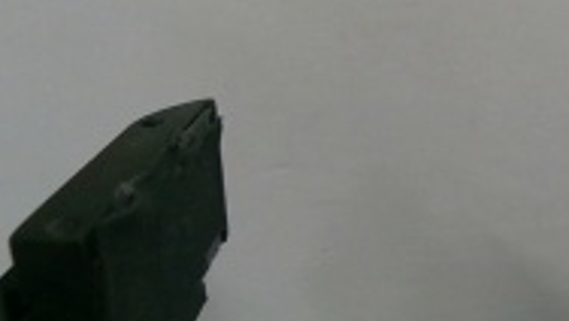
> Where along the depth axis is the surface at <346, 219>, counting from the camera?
The surface at <346, 219> is at a depth of 13.5 cm.
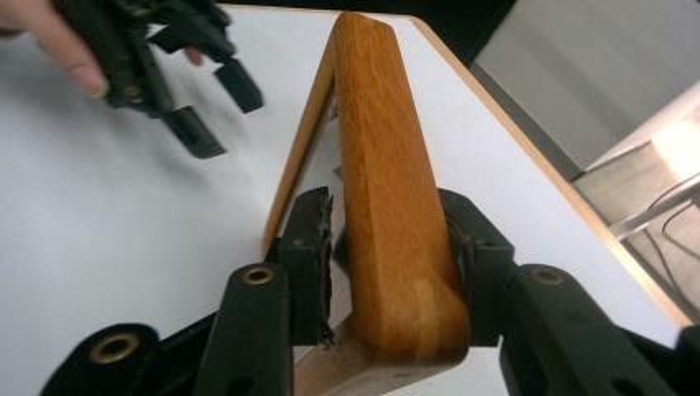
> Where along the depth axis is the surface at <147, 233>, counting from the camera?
The surface at <147, 233> is at a depth of 23.2 cm.
